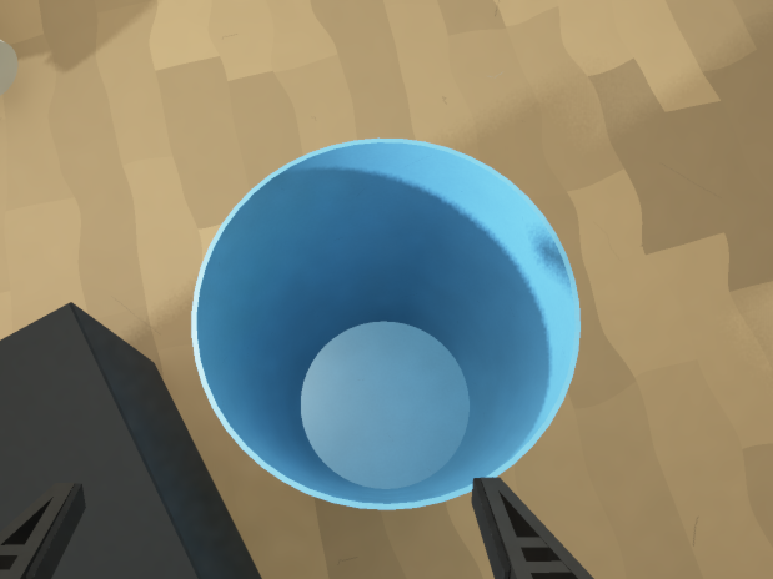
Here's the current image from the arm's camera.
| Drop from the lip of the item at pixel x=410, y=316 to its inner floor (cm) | 13.7 cm |
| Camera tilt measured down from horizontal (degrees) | 71 deg |
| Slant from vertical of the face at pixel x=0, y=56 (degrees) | 0 deg |
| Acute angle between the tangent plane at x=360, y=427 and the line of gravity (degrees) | 90 deg |
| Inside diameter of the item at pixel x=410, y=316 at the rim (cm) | 9.6 cm |
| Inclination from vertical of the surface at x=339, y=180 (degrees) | 2 deg |
